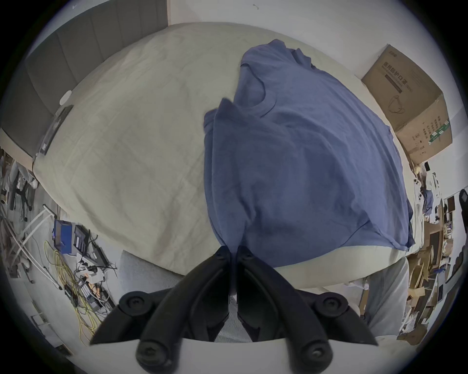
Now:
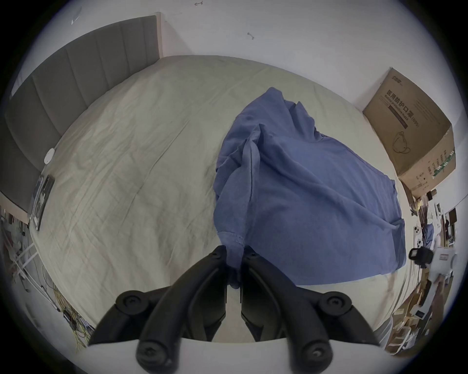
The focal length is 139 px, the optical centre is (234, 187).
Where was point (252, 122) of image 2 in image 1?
[262, 52]
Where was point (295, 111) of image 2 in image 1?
[295, 53]
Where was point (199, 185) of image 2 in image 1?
[227, 71]
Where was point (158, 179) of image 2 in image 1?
[194, 68]
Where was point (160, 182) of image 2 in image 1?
[196, 69]
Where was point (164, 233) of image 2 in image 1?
[200, 88]
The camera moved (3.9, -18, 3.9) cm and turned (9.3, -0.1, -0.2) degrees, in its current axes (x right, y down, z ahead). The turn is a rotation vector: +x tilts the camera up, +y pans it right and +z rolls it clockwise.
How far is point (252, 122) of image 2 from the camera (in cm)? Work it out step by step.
In image 1: (262, 52)
Lens distortion: too large to triangulate
Depth: about 25.7 cm
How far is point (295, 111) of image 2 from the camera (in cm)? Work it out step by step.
In image 1: (295, 53)
Lens distortion: too large to triangulate
Depth: about 29.3 cm
